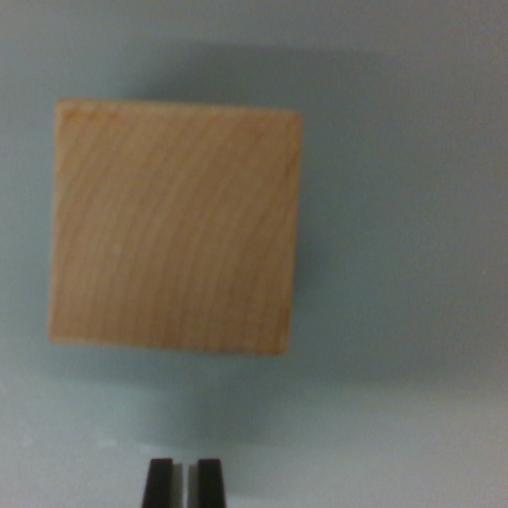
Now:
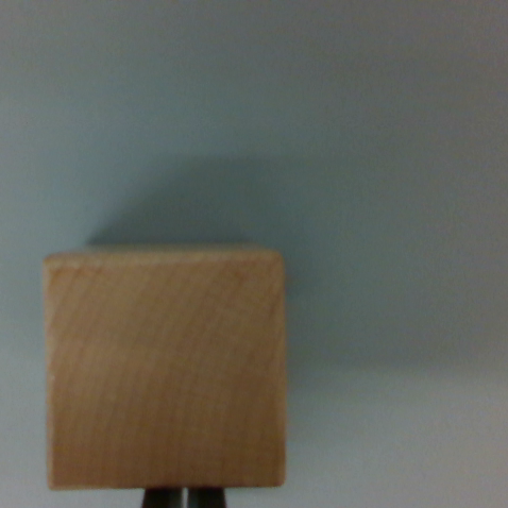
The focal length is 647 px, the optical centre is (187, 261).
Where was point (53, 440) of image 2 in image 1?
moved
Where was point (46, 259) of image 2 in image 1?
moved
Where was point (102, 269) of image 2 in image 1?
moved
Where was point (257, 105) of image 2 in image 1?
out of view
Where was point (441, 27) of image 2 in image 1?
out of view
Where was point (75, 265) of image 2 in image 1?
moved
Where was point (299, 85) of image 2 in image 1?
out of view
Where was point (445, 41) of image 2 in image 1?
out of view
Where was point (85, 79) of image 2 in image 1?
out of view
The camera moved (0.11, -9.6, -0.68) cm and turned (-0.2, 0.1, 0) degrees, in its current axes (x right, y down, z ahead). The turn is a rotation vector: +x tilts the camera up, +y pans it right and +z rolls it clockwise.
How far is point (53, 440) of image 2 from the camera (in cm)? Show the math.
Match in image 1: it moved, so can't triangulate
Depth ≈ 11.6 cm
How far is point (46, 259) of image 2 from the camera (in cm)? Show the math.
Match in image 1: it moved, so can't triangulate
Depth ≈ 11.5 cm
